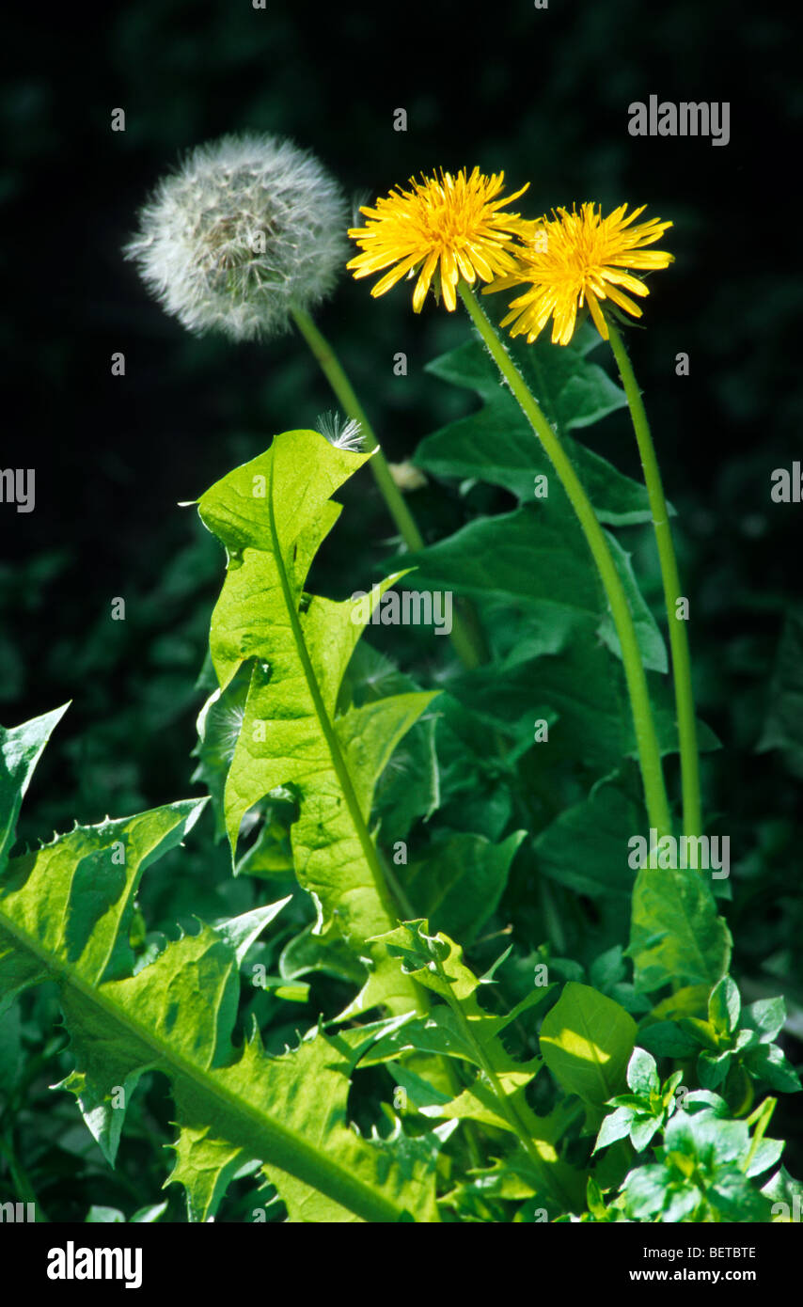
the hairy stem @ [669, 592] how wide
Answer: 0.3 cm
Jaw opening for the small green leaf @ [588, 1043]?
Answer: 2.0 cm
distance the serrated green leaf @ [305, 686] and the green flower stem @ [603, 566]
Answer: 7.0 cm
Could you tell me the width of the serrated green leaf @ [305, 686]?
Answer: 4.5 cm
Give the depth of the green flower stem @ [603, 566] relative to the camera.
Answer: 39.9 cm
